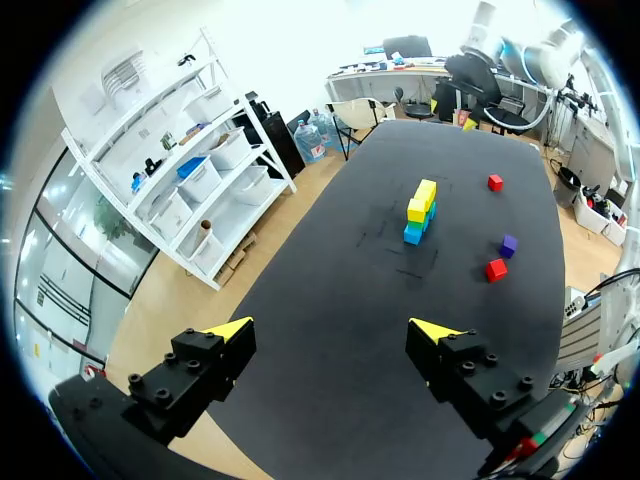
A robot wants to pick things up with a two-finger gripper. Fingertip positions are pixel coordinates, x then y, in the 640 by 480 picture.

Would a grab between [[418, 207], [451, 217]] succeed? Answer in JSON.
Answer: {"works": false, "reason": "finger_hits_object"}

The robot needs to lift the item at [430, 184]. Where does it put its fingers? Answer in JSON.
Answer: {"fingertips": [[407, 200], [438, 212]]}

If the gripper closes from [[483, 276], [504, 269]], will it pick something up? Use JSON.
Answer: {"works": true}

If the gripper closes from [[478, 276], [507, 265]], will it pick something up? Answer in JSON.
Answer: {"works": true}

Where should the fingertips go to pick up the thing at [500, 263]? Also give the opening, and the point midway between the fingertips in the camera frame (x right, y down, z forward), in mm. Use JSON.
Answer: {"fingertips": [[490, 291], [495, 256]], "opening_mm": 79, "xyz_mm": [308, 54, 306]}

